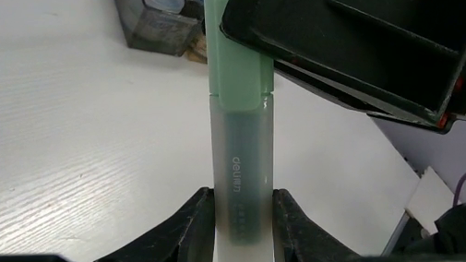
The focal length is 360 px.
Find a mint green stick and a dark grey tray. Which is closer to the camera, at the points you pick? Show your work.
Mint green stick: at (240, 113), depth ≈ 12.8 cm
Dark grey tray: at (156, 30), depth ≈ 41.3 cm
Depths: 12.8 < 41.3
Closer: mint green stick
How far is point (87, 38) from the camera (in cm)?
39.2
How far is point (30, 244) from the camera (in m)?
0.258
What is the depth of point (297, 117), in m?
0.551
